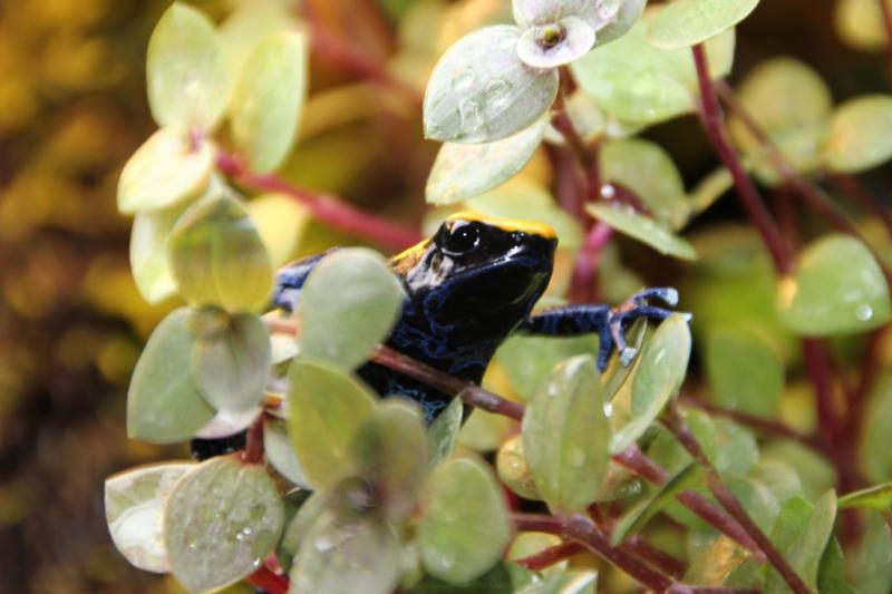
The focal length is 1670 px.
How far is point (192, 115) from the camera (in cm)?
17.8
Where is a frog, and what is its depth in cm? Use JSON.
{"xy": [480, 304], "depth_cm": 15.1}
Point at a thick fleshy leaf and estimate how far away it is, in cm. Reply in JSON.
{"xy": [648, 75], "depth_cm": 16.8}
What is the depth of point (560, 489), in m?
0.13
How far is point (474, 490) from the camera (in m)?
0.13
